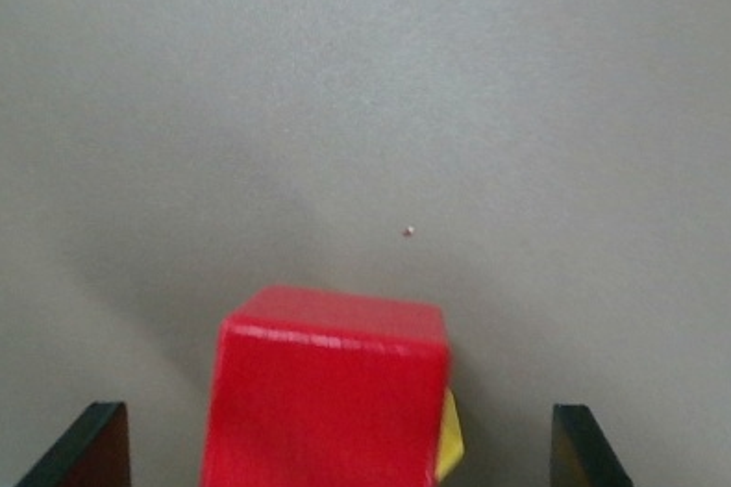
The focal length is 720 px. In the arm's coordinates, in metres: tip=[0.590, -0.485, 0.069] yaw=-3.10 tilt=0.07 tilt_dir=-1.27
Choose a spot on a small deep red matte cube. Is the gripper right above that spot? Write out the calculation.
Small deep red matte cube: at (330, 380)
Where the gripper would land: (342, 419)
Offset right in the picture ~ -0.001 m
Offset up in the picture ~ 0.013 m
Picture right, in the arm's axes = (cos(yaw), sin(yaw)) = (cos(-3.10), sin(-3.10)) = (-0.999, -0.042)
Picture up, in the arm's axes = (-sin(yaw), cos(yaw)) = (0.042, -0.999)
Move = offset right * picture right + offset up * picture up = -0.001 * (-0.999, -0.042) + 0.013 * (0.042, -0.999) = (0.002, -0.013) m
New position = tip + move = (0.590, -0.485) + (0.002, -0.013) = (0.592, -0.498) m
Length of the move = sqrt(0.002**2 + (-0.013)**2) = 0.013 m
Lined up (within 0.02 m)? 0.013 < 0.02, so yes
